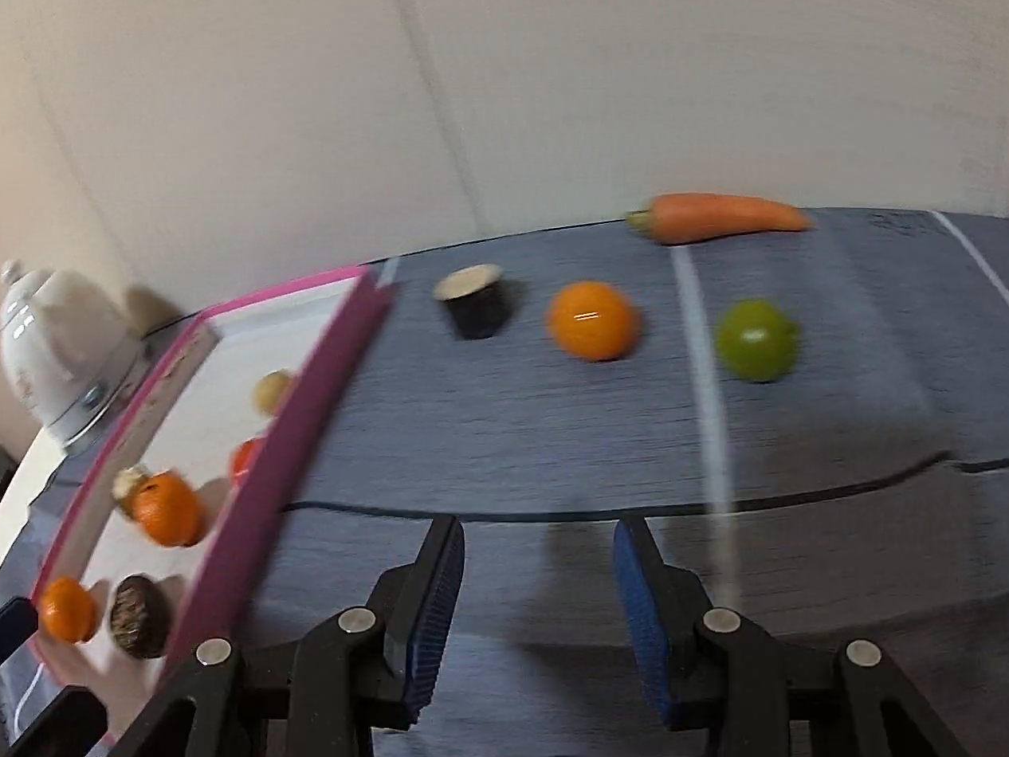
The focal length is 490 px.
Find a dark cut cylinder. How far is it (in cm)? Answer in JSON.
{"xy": [475, 295], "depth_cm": 23.8}
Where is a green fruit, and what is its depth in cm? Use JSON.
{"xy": [758, 341], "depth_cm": 17.3}
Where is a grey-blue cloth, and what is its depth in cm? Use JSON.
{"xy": [922, 496], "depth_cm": 12.9}
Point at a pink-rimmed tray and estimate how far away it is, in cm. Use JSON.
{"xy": [191, 409], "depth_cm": 29.1}
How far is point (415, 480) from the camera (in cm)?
19.8
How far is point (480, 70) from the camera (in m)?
0.239
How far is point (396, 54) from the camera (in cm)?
23.3
